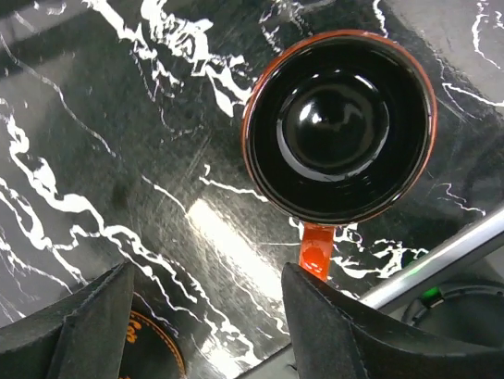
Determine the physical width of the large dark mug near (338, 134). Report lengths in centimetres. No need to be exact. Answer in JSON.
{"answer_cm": 7}
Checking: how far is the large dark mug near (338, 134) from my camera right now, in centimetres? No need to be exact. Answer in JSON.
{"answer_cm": 18}
